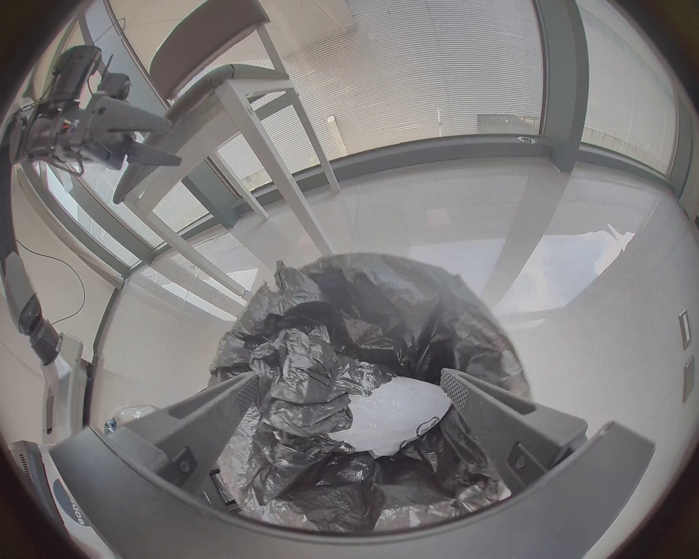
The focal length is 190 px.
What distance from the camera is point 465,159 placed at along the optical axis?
0.54 metres

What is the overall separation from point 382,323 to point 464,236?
36.3 centimetres

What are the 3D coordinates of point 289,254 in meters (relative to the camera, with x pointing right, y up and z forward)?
(-0.189, 0.081, 0.573)

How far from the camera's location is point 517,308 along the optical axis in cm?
27.7

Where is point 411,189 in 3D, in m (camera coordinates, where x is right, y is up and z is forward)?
(0.196, 0.284, 0.543)

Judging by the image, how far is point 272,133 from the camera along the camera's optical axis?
59.8 centimetres

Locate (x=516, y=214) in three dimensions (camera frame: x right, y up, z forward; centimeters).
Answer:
(43.5, 16.8, 37.1)

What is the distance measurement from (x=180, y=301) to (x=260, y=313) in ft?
2.95

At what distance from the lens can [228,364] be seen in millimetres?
136

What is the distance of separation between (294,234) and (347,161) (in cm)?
35.3

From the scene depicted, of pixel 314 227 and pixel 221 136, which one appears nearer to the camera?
pixel 221 136

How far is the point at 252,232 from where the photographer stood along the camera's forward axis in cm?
73.9

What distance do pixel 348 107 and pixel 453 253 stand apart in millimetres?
617

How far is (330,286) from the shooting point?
0.544 ft

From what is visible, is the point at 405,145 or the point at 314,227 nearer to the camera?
the point at 314,227

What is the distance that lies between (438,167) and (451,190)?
0.14 metres

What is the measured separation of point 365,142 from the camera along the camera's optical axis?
630mm

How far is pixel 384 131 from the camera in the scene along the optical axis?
585 mm

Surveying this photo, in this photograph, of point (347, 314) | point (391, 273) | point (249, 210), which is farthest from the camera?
point (249, 210)

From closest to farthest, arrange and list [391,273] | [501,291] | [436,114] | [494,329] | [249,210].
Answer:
[494,329] < [391,273] < [501,291] < [436,114] < [249,210]

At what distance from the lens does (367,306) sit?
0.16 m

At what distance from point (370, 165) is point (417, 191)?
0.725ft

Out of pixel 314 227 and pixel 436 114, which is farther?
pixel 436 114
